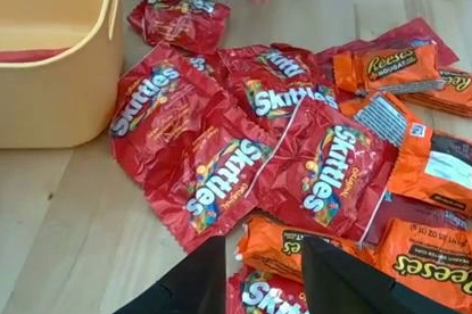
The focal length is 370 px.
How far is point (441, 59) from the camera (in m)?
0.292
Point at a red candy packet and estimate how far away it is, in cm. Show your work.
Position in the image: (328, 170)
Opposite edges: (276, 149), (378, 202)
Apparent size = √((378 - 276)² + (202 - 149)²) = 115 px
Real size ≈ 6.7 cm
Depth = focal length × real size / apparent size = 370 × 6.7 / 115 = 21.6 cm
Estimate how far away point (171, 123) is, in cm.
23.1
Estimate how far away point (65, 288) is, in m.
0.192
